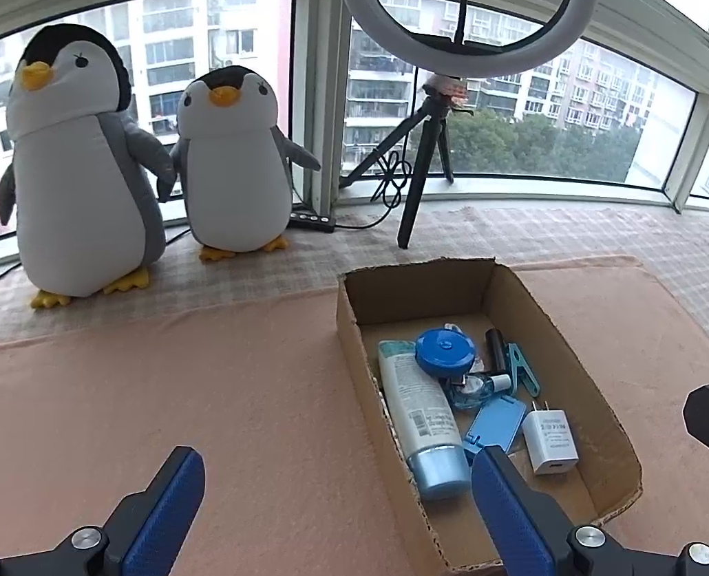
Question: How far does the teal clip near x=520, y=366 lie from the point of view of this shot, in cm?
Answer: 35.1 cm

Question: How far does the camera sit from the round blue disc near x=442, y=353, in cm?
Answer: 32.0 cm

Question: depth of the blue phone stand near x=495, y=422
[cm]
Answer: 31.3 cm

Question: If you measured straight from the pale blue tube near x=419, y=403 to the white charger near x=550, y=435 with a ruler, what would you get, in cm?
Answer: 10.6 cm

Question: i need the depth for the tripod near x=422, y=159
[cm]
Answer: 48.3 cm

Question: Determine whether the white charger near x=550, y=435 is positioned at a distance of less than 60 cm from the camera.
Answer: yes

